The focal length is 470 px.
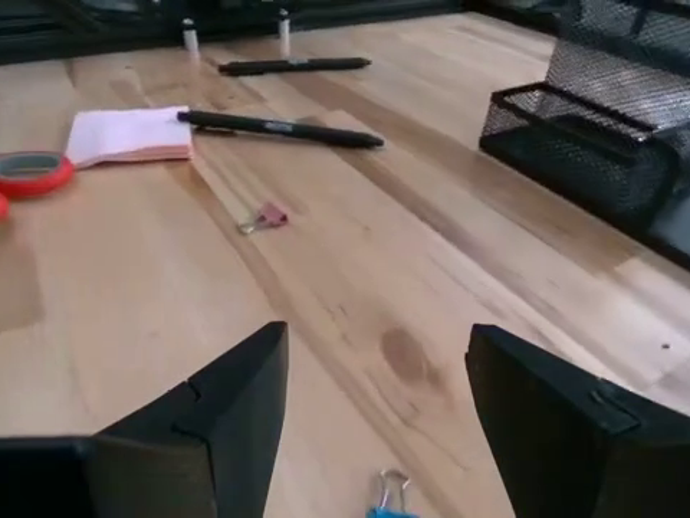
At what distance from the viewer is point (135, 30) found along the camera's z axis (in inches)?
17.92

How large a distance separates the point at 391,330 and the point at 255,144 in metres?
0.183

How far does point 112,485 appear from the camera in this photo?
0.121 ft

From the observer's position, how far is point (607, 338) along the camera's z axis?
19.5 cm

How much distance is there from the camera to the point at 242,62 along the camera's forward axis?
426mm

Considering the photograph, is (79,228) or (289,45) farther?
(289,45)

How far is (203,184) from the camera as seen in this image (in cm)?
27.2

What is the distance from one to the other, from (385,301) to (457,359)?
40 mm

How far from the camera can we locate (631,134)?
0.286m

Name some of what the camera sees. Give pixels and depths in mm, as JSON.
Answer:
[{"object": "small pink clip", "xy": [262, 217], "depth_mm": 247}]

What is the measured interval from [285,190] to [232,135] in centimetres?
8.2

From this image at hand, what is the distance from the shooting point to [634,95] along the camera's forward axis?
0.283 meters

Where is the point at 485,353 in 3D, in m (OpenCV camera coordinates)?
(0.028, 0.019, 0.093)

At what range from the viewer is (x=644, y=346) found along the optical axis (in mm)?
193

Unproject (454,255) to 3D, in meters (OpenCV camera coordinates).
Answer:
(0.055, -0.002, 0.234)

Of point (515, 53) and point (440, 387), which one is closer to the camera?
point (440, 387)

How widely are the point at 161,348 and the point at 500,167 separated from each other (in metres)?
0.237

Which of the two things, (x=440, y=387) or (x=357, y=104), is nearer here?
(x=440, y=387)
